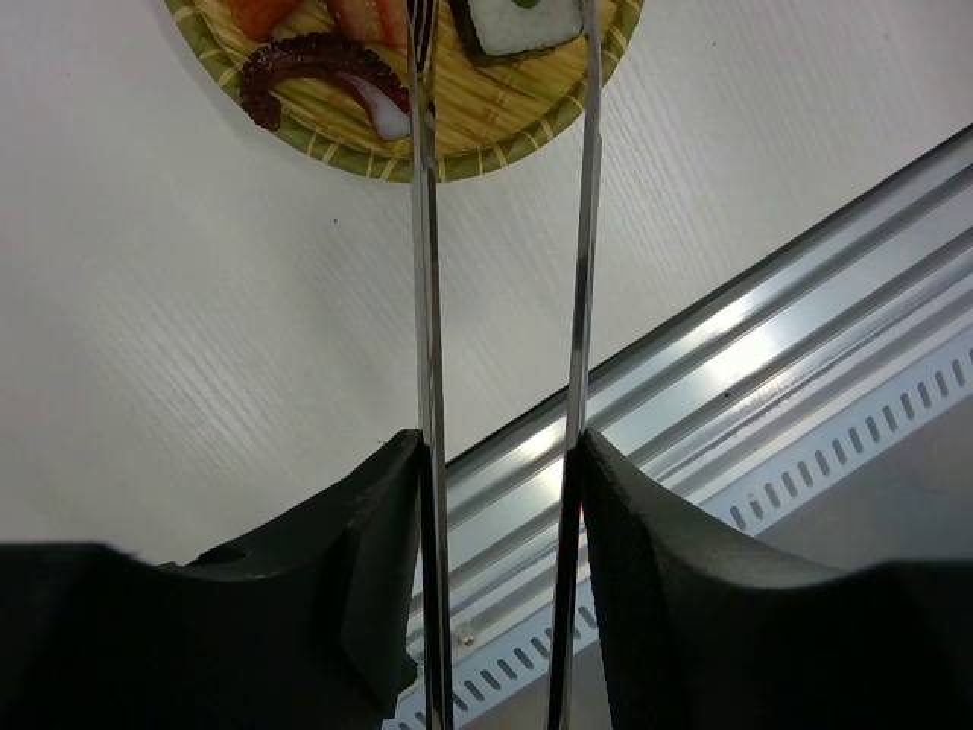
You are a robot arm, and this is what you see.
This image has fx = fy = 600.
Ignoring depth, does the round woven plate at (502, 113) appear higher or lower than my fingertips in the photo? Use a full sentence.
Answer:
In the photo, the round woven plate at (502, 113) appears higher than the fingertips.
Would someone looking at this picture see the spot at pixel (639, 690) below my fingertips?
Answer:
Yes.
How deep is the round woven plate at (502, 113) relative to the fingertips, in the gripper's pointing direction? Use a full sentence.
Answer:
The fingertips would draw even with the round woven plate at (502, 113) after a forward move of 143 millimetres.
